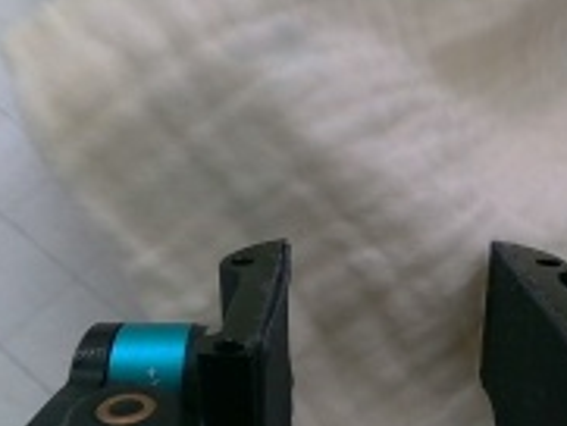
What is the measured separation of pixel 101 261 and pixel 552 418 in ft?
0.34

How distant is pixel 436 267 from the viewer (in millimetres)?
106

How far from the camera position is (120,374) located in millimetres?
80

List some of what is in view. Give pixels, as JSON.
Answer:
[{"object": "cloth", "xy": [443, 79]}]

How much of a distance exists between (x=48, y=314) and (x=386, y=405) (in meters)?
0.07

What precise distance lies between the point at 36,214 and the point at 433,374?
0.10 metres

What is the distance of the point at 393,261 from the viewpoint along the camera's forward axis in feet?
0.35

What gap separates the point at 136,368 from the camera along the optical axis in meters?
0.08

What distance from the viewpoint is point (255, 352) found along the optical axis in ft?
0.23

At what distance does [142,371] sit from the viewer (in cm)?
8.0

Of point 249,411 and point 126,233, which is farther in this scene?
point 126,233

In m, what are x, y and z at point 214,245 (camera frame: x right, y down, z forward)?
(-0.012, 0.006, 0.117)

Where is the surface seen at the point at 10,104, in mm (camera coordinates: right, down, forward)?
(-67, -26, 174)

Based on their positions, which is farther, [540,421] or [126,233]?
[126,233]

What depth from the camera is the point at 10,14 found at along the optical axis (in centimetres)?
19.2

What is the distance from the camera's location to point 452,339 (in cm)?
10.6

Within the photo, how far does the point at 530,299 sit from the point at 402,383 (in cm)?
2.9
